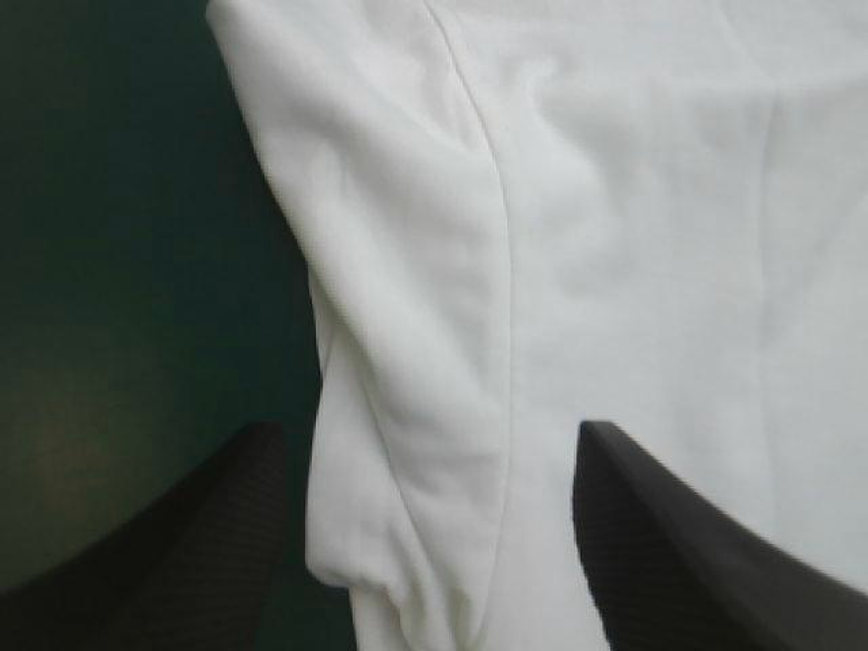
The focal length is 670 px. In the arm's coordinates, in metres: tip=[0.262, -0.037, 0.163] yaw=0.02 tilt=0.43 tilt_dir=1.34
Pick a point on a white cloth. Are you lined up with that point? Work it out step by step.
White cloth: pixel (567, 210)
Spot straight below the gripper: (408, 420)
Error right in the picture ≈ 0.052 m
Error up in the picture ≈ 0.061 m
Picture right, in the arm's axes = (cos(yaw), sin(yaw)) = (cos(0.02), sin(0.02)) = (1.000, 0.020)
Picture up, in the arm's axes = (-sin(yaw), cos(yaw)) = (-0.020, 1.000)
Move = error right · picture right + error up · picture up = 0.052 · (1.000, 0.020) + 0.061 · (-0.020, 1.000) = (0.051, 0.062) m
Target = tip + move = (0.262, -0.037) + (0.051, 0.062) = (0.313, 0.025) m
Distance to move = √(0.051² + 0.062²) = 0.080 m
Lined up (within 0.02 m)? 0.080 ≥ 0.02, so no
